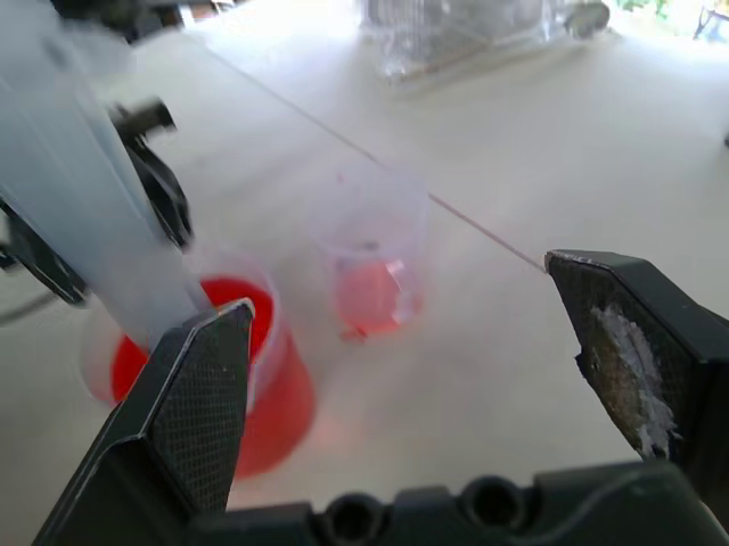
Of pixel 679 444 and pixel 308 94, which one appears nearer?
pixel 679 444

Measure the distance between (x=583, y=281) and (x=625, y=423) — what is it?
0.086 feet

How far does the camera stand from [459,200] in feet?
1.203

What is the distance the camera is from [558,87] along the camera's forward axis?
0.469 metres

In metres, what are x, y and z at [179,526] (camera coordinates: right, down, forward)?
(-0.025, 0.036, 0.062)

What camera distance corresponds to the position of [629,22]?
53.9 cm

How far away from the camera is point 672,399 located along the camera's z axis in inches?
2.45

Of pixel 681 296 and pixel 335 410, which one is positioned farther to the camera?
pixel 335 410

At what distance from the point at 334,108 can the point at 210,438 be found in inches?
17.96

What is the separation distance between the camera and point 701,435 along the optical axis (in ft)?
0.201

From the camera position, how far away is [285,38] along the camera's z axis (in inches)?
23.59

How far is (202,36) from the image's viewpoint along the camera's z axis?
62.9 cm

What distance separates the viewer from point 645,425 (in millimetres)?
69

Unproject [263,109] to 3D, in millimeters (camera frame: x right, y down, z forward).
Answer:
(-104, -177, 493)

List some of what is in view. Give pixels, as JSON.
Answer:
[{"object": "smaller cup", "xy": [373, 265]}]

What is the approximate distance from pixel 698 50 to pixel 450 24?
281 mm

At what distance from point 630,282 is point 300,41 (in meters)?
0.613

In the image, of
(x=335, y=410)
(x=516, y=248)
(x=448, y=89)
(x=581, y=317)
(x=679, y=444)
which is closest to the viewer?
(x=679, y=444)
